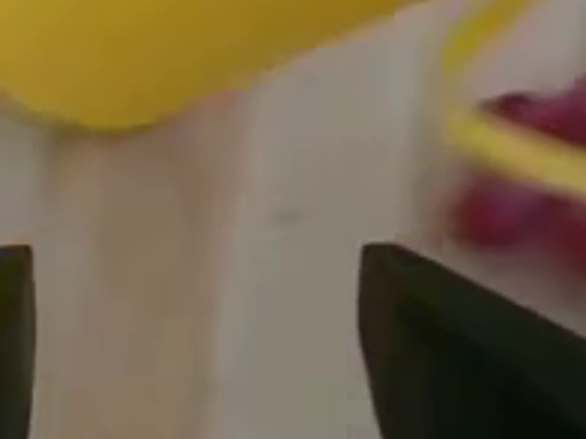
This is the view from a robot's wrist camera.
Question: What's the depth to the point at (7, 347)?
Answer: It's roughly 8.4cm from the lens.

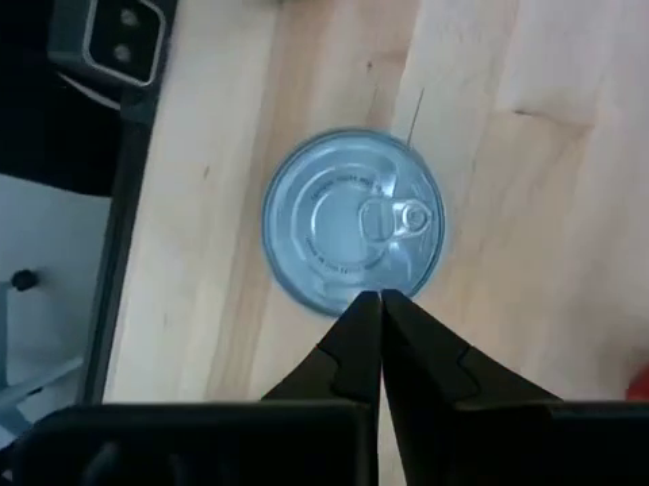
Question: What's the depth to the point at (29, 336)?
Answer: It's roughly 148.9cm from the lens.

